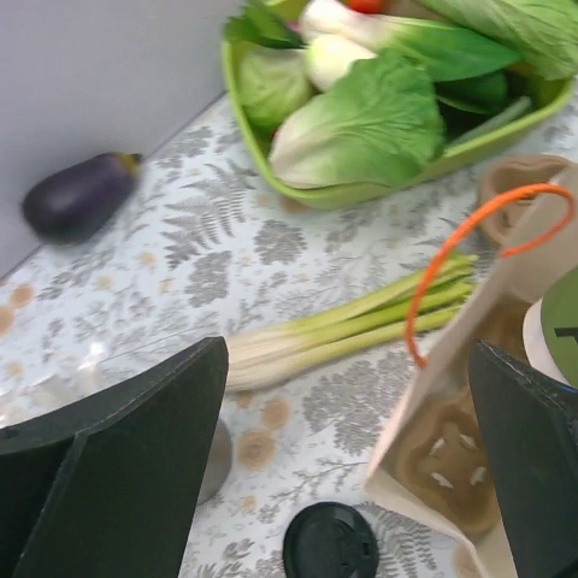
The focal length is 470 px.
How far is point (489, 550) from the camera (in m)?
0.435
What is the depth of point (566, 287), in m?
0.200
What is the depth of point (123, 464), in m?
0.083
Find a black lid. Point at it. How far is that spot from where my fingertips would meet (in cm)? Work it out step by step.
Where the fingertips would meet: at (347, 350), depth ≈ 14.9 cm
Black lid: at (330, 542), depth ≈ 44.5 cm
Ahead = object depth − fingertip depth = 44.5 − 14.9 = 29.6 cm
Right of the fingertips ≈ -1.9 cm
Down from the fingertips ≈ 21.8 cm
Distance = √(ahead² + right² + down²) = √(29.6² + (-1.9)² + 21.8²) = 36.8 cm
